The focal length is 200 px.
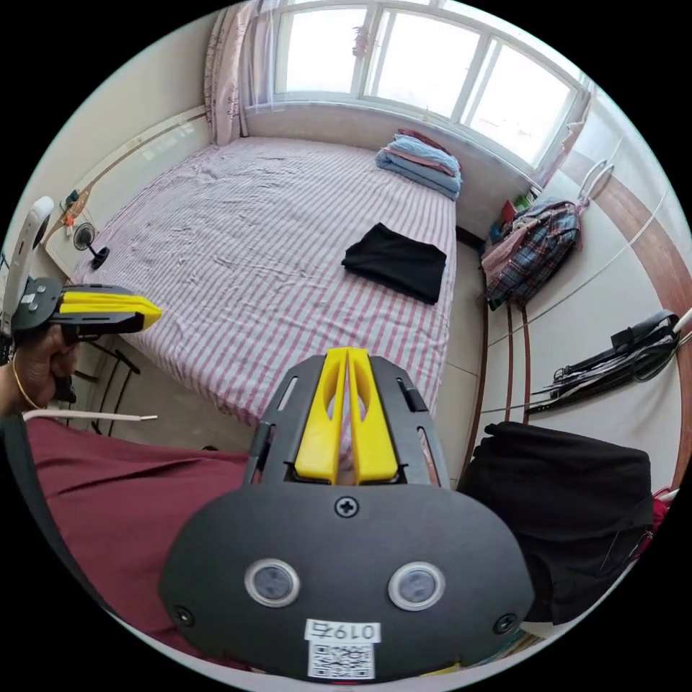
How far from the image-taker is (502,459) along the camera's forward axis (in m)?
0.607

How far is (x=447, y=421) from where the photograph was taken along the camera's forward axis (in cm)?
114.0

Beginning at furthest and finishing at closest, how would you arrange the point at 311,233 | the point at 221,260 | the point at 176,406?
1. the point at 176,406
2. the point at 311,233
3. the point at 221,260

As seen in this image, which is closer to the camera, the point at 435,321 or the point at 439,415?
the point at 435,321

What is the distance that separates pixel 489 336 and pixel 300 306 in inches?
53.12

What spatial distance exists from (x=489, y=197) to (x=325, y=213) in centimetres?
158.9

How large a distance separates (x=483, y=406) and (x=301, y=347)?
117.3 centimetres

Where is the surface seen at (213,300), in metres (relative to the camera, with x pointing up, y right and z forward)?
(0.174, -0.468, 0.595)

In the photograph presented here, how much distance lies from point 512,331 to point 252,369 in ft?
4.613

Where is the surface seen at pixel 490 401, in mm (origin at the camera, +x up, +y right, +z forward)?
(-312, 868, 1038)

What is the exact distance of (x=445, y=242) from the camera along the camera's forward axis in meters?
0.806

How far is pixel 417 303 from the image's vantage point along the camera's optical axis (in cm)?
64.8

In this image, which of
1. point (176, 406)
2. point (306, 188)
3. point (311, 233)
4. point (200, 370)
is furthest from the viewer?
point (176, 406)

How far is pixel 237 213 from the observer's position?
0.764m

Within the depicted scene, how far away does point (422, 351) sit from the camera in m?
0.593

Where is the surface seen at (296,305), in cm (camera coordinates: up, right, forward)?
(14.2, -16.3, 61.0)

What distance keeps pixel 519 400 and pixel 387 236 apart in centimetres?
102.3

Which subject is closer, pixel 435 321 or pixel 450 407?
pixel 435 321

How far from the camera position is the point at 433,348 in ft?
1.980

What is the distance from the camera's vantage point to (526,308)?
3.059 feet

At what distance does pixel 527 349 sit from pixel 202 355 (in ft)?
4.835

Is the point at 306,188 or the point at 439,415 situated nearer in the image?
the point at 306,188

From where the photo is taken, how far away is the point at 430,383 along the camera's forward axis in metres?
0.570
